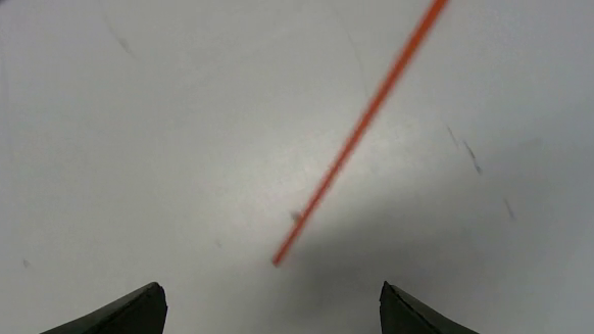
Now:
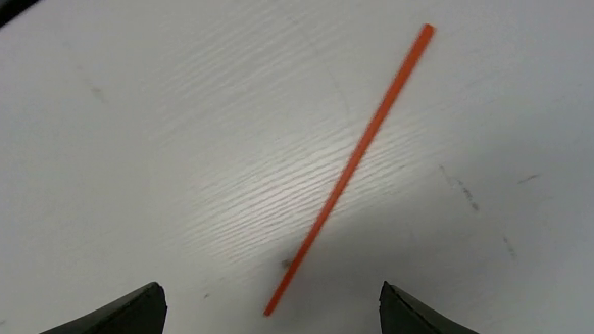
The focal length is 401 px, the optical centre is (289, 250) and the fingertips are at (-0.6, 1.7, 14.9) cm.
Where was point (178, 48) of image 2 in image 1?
[204, 4]
